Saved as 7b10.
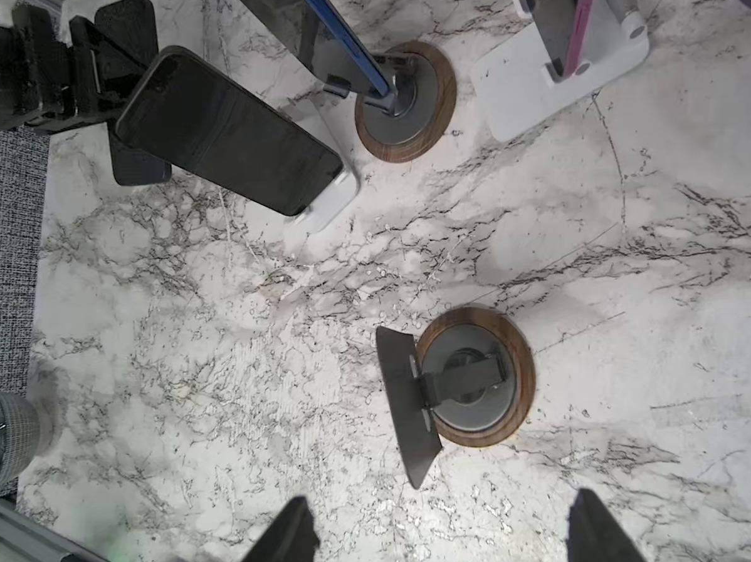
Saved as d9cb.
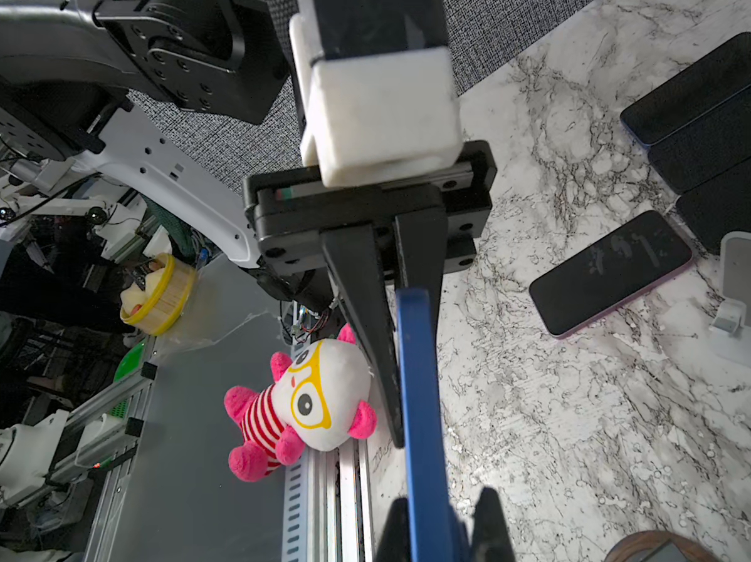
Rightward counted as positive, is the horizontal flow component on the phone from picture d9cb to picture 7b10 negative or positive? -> Negative.
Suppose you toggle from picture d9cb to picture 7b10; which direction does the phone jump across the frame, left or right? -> Left.
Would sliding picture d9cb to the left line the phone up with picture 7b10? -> Yes.
